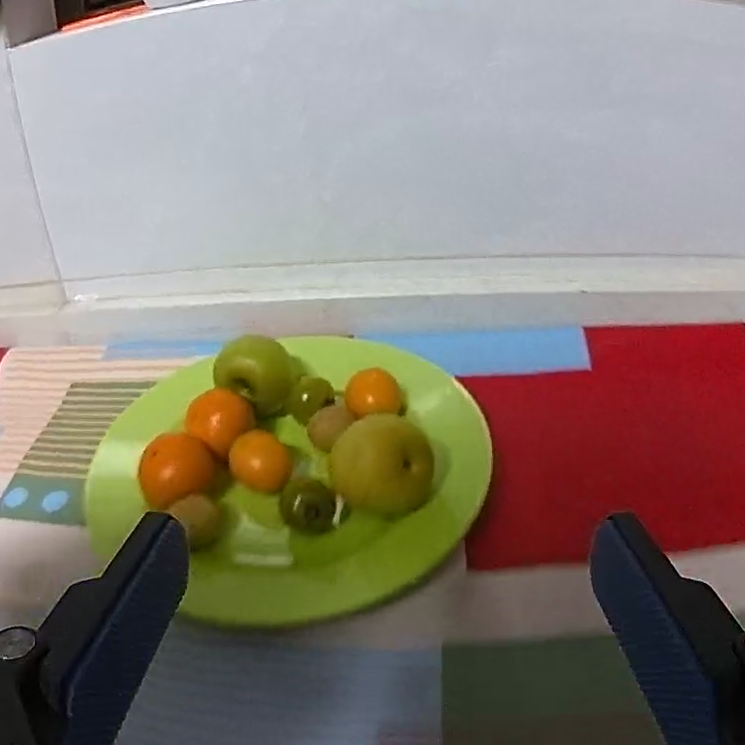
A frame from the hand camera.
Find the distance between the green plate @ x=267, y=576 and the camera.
roughly 26.0 centimetres
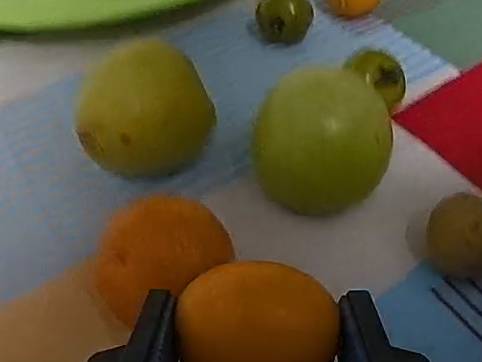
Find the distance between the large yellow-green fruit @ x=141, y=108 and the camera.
roughly 17.6 centimetres
